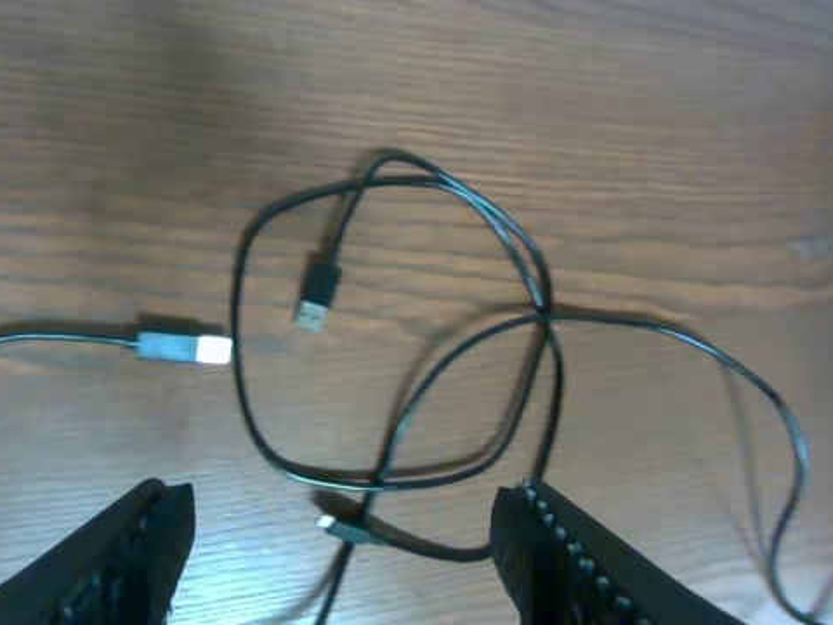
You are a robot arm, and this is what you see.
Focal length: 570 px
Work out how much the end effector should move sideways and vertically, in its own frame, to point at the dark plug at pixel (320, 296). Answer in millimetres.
left 12 mm / down 41 mm
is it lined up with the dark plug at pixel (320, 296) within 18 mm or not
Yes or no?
no
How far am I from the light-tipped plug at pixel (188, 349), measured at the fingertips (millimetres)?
173 mm
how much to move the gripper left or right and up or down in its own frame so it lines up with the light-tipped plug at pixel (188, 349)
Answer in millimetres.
left 70 mm / down 53 mm
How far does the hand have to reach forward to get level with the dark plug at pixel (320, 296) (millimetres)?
180 mm
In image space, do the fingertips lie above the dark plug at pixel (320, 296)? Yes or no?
no
